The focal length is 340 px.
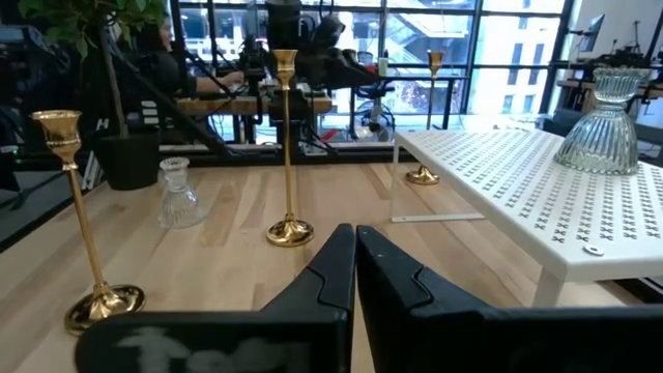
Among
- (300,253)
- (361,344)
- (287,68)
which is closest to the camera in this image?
(361,344)

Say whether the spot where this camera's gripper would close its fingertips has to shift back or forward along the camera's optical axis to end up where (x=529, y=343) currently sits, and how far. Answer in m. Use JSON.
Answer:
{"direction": "back", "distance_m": 0.075}

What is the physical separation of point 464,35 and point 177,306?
374.0cm

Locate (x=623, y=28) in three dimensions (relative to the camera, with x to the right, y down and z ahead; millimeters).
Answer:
(2642, -1421, 2984)

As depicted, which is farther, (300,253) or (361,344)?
(300,253)

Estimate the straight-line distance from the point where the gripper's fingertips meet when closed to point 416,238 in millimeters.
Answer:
373

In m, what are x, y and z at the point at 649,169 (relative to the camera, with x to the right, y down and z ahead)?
(0.311, -0.016, 0.323)

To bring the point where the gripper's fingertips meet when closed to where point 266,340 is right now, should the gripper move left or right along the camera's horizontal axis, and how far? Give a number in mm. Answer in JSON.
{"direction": "left", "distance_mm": 17}

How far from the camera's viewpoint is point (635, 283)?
1.218ft

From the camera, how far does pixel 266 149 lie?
2.545 ft

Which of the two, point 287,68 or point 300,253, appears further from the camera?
point 300,253

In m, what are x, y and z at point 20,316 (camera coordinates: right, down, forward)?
(-0.298, 0.125, 0.318)

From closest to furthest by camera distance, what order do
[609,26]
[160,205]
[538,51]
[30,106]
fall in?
[160,205] → [30,106] → [609,26] → [538,51]

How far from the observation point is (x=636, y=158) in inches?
12.23

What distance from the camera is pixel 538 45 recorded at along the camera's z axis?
345.3 centimetres

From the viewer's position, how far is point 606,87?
0.303 meters

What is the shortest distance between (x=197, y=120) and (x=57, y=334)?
0.519 meters

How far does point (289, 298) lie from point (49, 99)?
2.924 feet

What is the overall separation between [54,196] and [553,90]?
4305 mm

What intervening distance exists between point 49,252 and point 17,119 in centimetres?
47.5

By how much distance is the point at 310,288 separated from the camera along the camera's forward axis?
0.065m

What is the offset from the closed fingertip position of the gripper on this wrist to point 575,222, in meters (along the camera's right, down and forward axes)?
(0.150, 0.005, 0.108)

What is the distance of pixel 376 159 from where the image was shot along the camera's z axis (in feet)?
2.548

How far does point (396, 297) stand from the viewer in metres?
0.064

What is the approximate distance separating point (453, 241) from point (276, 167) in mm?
413

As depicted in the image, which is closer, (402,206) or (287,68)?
(287,68)

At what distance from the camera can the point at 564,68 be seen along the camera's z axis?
3.469m
